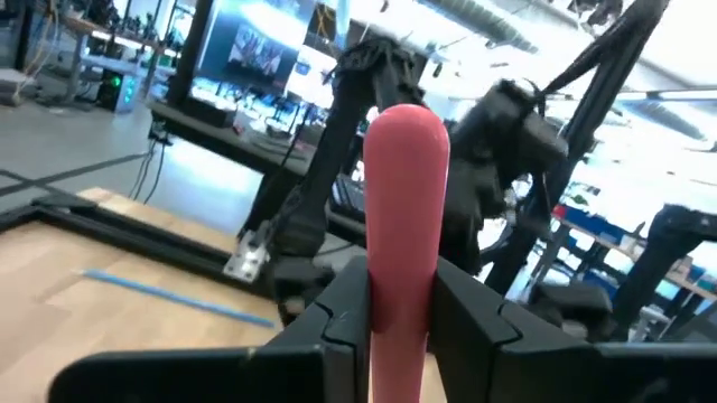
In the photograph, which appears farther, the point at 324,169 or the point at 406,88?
the point at 324,169

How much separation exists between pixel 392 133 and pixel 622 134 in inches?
202.96

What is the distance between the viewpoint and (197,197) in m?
2.906

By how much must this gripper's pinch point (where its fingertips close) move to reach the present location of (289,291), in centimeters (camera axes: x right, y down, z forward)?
(-5.4, 3.3, 11.1)

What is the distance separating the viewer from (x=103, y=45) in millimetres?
4190

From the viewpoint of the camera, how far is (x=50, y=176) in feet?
8.287

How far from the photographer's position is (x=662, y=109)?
3792 mm

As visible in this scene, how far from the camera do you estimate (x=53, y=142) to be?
10.004 ft

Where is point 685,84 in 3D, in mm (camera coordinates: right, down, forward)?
(2988, -1115, 3317)

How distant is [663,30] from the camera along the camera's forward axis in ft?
10.358

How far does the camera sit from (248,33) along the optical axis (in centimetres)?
106.2

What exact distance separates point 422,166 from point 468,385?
4.4 centimetres

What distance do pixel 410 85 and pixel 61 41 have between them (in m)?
5.046

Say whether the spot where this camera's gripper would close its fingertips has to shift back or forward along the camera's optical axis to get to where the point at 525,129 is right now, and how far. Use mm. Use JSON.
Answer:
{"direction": "forward", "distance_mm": 113}

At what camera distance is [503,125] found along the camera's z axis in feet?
0.738

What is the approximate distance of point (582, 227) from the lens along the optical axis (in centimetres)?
385.7

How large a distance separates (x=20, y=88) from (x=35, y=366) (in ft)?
15.378

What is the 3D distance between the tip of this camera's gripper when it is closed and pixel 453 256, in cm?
11.6

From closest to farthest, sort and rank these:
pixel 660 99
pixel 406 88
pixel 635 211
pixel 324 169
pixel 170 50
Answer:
pixel 406 88
pixel 324 169
pixel 660 99
pixel 635 211
pixel 170 50

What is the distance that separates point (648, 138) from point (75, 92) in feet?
21.360

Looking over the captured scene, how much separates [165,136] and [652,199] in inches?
188.30

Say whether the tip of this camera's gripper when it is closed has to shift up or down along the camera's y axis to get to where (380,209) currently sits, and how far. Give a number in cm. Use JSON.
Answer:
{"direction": "up", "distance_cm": 1.8}

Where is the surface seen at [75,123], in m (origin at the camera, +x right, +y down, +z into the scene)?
(-2.933, -0.837, 3.681)

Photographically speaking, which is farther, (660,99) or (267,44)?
(660,99)

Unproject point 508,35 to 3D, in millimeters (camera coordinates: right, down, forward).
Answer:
(1516, -1759, 3725)

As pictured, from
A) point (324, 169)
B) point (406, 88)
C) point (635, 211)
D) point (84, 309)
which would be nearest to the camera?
point (406, 88)

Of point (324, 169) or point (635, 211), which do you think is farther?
point (635, 211)
